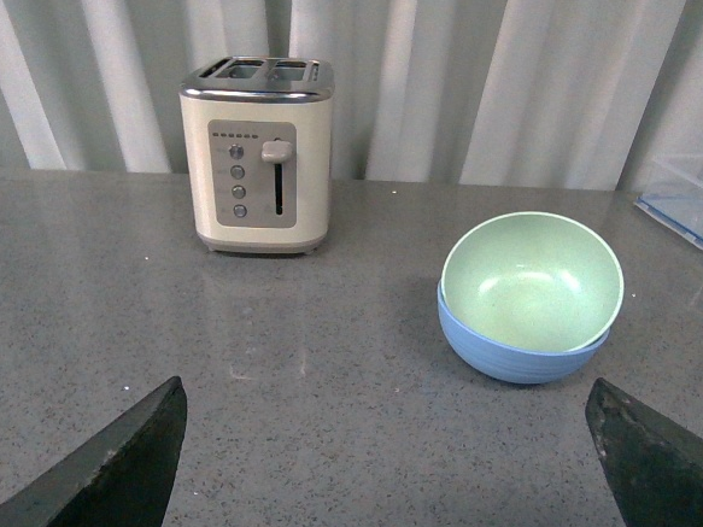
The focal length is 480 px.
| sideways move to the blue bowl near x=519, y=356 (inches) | right 4.7 |
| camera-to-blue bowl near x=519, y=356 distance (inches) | 13.4 |
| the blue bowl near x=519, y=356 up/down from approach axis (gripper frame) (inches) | down 5.4 |
